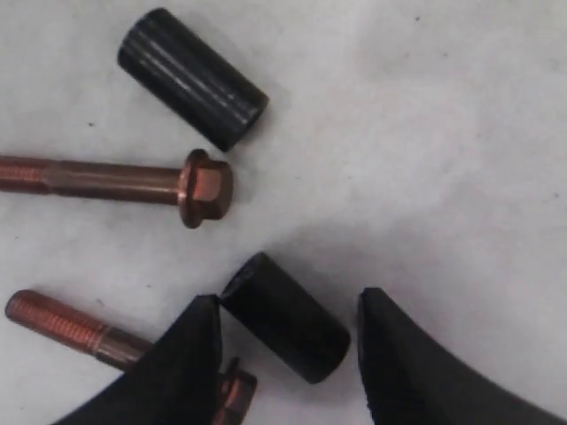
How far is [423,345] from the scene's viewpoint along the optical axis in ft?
0.289

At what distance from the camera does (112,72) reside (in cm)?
11.3

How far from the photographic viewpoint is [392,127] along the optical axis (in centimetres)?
11.5

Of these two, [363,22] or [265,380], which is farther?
[265,380]

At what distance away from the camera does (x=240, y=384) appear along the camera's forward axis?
12.1 centimetres

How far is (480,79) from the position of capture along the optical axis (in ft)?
0.365

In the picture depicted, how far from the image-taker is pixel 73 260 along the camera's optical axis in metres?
0.127

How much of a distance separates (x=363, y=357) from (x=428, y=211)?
42 mm

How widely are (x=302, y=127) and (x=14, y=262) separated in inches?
3.64

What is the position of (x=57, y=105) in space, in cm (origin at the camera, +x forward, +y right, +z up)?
(11.6, -6.1, 2.3)

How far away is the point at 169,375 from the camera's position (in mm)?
79

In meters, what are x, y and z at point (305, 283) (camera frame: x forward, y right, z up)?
(0.127, 0.005, -0.026)

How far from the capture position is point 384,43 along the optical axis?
0.112m

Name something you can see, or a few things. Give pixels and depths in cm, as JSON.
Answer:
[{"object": "bolt", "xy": [115, 180], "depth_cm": 11.4}, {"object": "loose sleeve", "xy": [285, 316], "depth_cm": 11.3}]

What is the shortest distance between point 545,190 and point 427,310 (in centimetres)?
4.5

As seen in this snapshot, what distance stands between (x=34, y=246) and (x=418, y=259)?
4.31 inches
